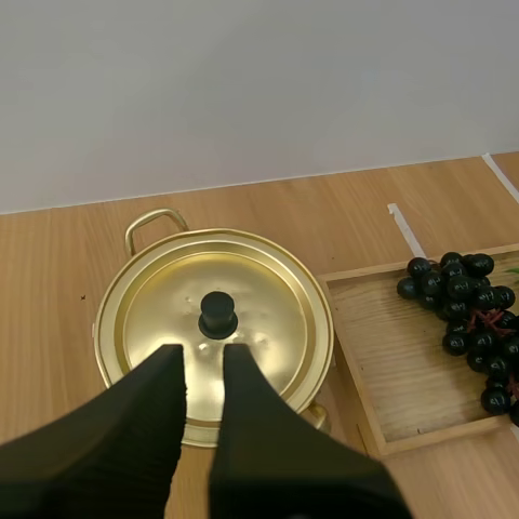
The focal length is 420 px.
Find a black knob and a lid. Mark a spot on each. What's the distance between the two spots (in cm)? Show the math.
Black knob: pixel (216, 319), depth ≈ 27.9 cm
Lid: pixel (226, 278), depth ≈ 32.8 cm
Difference in the image plane ≈ 2.5 cm
Depth difference = 32.8 - 27.9 = 4.9 cm
Straight-line distance = sqrt(difference in the image plane^2 + depth difference^2) = sqrt(2.5^2 + 4.9^2) = 5.5 cm
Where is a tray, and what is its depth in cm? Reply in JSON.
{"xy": [418, 391], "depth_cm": 35.3}
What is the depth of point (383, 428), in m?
0.33
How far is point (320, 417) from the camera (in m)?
0.28
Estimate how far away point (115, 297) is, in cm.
31.0
